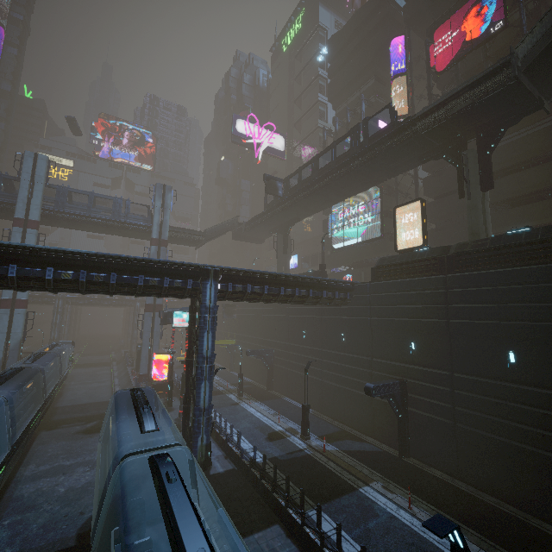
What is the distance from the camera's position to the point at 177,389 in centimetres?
3131

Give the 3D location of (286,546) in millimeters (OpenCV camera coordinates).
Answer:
(433, 10853, 11078)

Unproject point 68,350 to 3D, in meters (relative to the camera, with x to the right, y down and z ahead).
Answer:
(-27.08, 9.74, 36.03)

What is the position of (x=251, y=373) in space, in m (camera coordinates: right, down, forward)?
(-3.50, 13.94, 39.31)

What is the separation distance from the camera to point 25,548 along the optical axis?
11938mm

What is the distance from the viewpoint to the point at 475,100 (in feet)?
58.7

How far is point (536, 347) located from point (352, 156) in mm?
20087

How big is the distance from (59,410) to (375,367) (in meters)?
31.5

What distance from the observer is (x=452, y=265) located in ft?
57.7

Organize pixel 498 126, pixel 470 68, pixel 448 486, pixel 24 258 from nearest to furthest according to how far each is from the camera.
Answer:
1. pixel 24 258
2. pixel 448 486
3. pixel 498 126
4. pixel 470 68

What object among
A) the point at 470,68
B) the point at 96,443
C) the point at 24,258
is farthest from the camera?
the point at 470,68

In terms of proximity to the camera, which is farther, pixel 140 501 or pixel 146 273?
pixel 146 273

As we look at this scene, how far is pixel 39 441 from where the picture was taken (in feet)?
71.2

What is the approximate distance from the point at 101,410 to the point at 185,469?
25.8m

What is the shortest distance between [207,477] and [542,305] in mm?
19669

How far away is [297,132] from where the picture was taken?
62.8 metres

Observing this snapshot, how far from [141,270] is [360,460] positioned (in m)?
18.0

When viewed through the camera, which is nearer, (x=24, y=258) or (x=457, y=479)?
(x=24, y=258)

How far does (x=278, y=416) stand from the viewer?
25.2 metres

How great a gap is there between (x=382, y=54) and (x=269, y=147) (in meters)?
30.0

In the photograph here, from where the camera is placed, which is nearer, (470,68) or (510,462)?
(510,462)

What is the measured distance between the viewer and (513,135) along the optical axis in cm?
2506

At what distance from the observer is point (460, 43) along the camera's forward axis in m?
27.0
